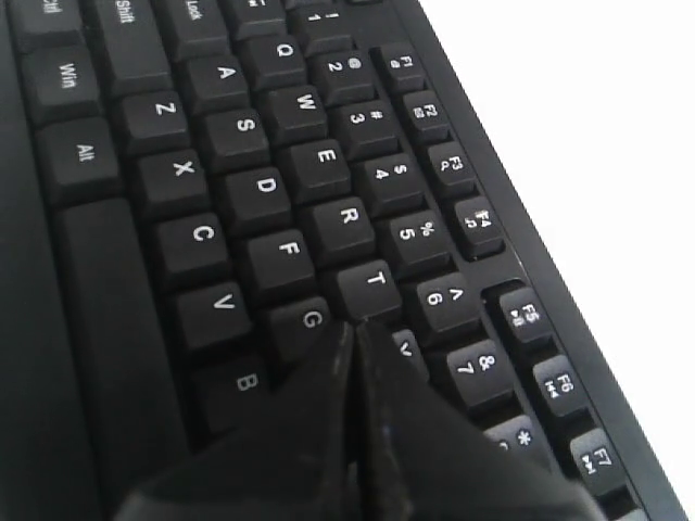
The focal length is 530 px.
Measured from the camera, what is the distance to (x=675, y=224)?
0.203 m

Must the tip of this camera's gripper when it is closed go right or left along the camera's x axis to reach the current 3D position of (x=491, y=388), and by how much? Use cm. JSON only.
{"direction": "right", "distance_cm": 3.4}

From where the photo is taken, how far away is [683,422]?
17.1 centimetres

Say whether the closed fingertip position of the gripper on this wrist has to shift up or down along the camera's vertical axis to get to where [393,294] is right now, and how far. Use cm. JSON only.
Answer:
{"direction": "up", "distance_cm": 1.9}

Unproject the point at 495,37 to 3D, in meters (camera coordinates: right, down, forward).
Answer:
(0.060, -0.081, 0.217)

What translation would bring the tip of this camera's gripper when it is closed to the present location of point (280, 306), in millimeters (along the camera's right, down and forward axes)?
(-17, -17, 9)

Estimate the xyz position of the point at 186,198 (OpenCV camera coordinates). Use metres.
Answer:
(-0.040, -0.010, 0.135)

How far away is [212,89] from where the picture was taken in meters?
0.148

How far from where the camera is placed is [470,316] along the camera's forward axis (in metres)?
0.139

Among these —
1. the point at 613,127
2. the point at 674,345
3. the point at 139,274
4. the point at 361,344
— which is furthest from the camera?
the point at 613,127

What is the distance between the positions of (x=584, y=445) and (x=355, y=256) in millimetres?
72

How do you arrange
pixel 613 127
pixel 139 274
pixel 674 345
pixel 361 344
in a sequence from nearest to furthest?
pixel 361 344 < pixel 139 274 < pixel 674 345 < pixel 613 127

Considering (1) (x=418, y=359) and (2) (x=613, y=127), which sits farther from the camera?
(2) (x=613, y=127)

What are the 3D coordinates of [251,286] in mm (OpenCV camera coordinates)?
(-23, 11, 130)

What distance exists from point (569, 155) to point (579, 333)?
0.083 metres

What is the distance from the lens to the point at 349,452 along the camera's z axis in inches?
4.11

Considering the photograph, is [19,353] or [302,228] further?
[302,228]

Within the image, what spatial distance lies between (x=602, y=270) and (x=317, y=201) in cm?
10.7

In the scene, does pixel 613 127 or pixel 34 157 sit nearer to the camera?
pixel 34 157

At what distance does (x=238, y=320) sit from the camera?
125 mm

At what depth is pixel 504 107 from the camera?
20.4 centimetres

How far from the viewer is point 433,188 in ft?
0.506

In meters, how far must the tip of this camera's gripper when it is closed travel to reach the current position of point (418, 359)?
0.019

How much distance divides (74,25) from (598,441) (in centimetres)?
17.4

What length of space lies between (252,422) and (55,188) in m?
0.087

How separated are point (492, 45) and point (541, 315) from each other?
122 mm

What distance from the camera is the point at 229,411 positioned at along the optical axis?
4.62 inches
